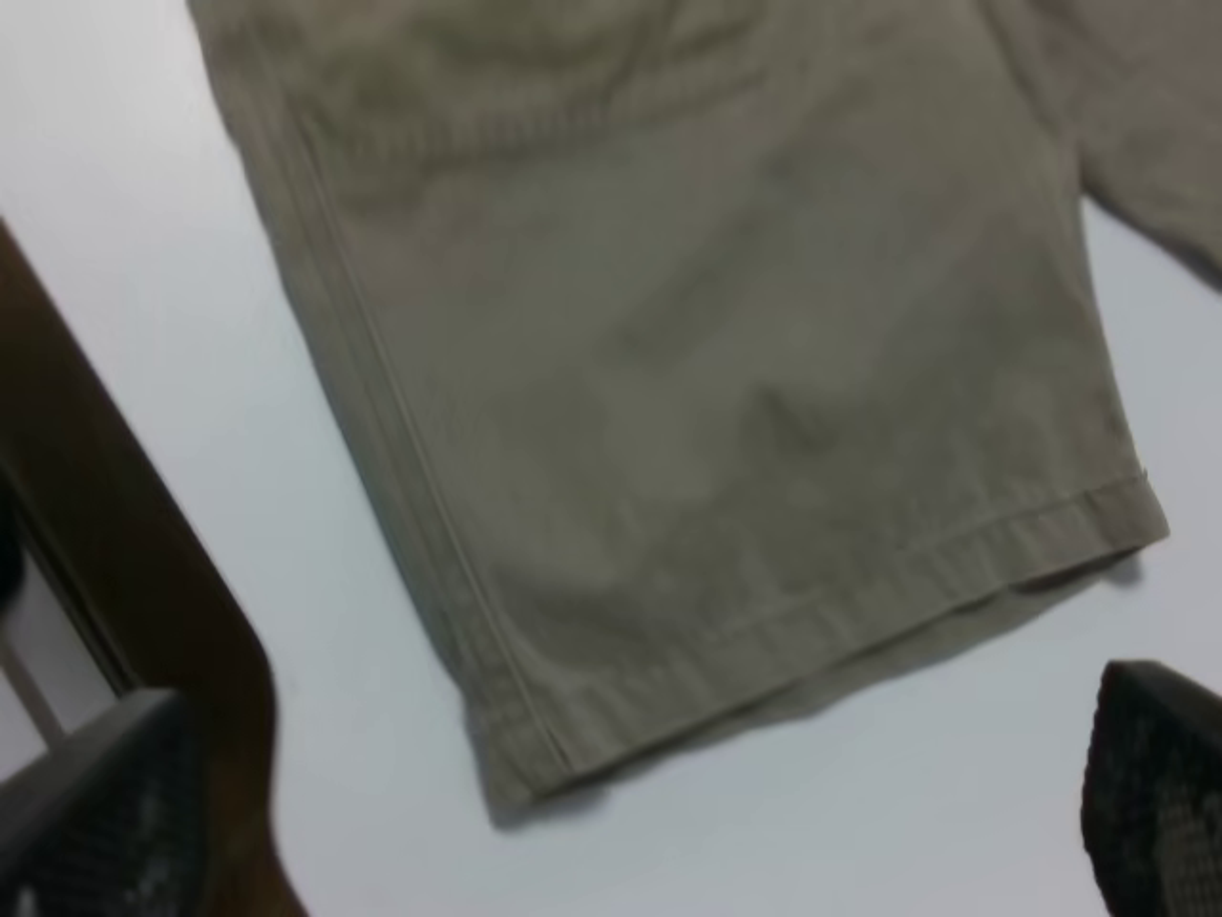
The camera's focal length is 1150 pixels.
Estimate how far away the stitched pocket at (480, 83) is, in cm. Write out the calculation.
Actual span ≈ 13.8 cm
Edge pixels: (289, 83), (749, 83)
Span in the image = 749 - 289 = 460 px
Depth = focal length * actual span / span in the image = 1150 * 13.8 / 460 = 34.5 cm
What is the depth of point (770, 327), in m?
0.346
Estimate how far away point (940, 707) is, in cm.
35.2
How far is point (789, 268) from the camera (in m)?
0.350
